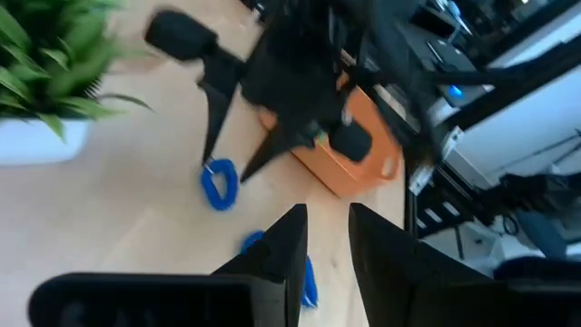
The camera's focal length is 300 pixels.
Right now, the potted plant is 156 millimetres from the gripper tips.
